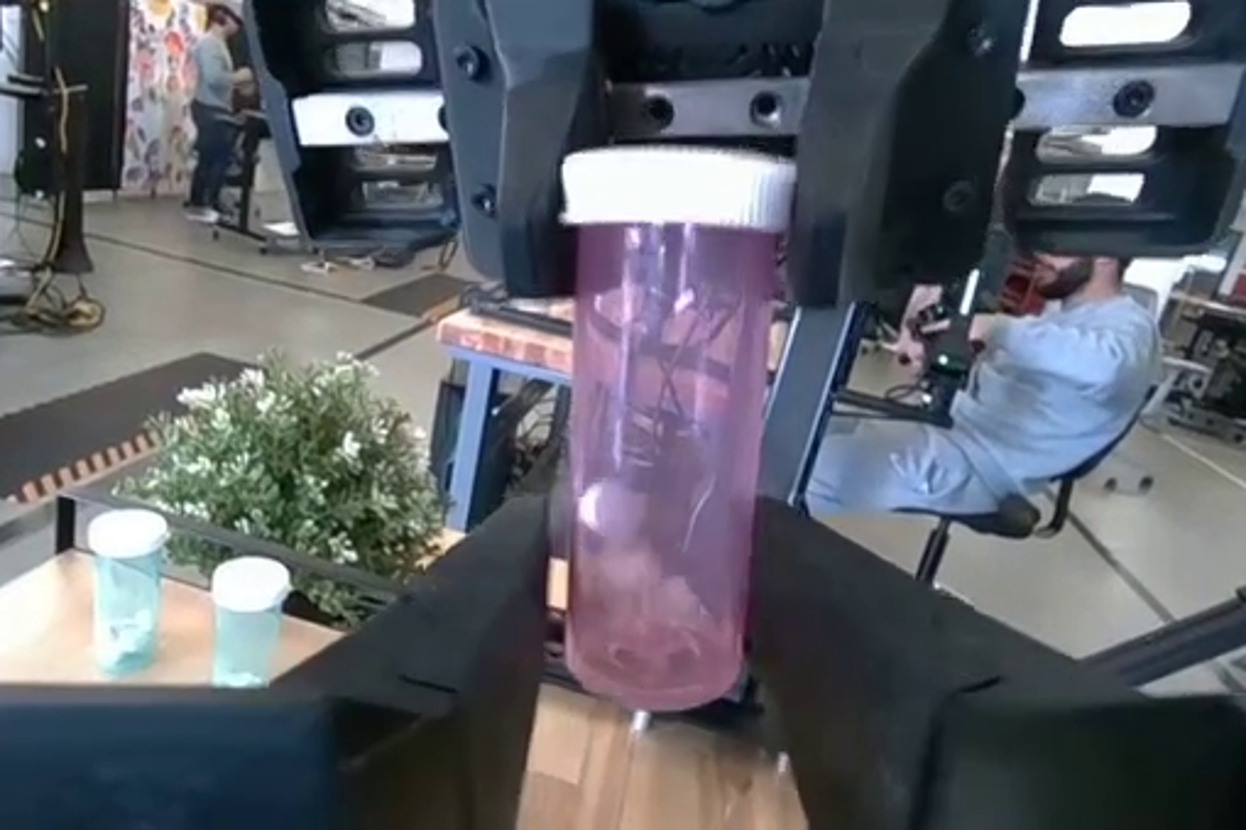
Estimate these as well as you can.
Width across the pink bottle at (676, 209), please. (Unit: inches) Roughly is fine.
It measures about 1 inch.
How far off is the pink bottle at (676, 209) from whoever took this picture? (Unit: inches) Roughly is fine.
The depth is 4 inches.
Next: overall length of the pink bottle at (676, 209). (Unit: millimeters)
Estimated 69 millimeters.
